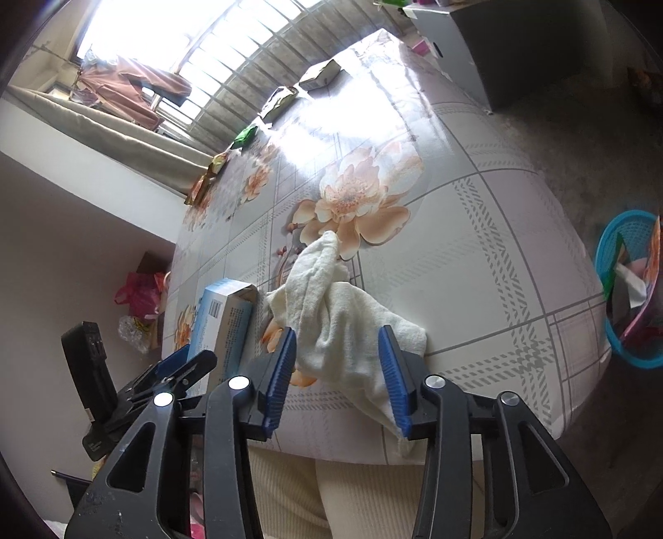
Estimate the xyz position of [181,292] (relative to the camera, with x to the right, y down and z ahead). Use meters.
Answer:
(-0.301, 0.040, 0.424)

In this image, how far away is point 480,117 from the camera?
162mm

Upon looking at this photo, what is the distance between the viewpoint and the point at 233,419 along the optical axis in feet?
0.201

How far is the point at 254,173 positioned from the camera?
37.7cm

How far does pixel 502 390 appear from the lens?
0.307 feet

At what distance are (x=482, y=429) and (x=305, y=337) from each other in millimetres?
93

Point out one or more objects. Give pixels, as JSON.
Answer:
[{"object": "blue basket", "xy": [630, 290]}, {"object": "white cloth", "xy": [332, 307]}]

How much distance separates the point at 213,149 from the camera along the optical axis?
82.19 inches

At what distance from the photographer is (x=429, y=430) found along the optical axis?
0.065 m

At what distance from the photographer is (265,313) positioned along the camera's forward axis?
229mm

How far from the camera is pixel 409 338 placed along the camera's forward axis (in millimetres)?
127

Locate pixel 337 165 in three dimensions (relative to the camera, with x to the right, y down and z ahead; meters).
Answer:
(-0.001, -0.105, 0.237)

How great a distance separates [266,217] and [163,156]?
4.239 feet

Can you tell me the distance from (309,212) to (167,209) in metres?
1.234

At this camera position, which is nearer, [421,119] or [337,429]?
[337,429]

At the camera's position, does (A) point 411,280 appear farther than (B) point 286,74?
No

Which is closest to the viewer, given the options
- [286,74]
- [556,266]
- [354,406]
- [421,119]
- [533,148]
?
[556,266]

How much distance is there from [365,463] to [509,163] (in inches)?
8.53
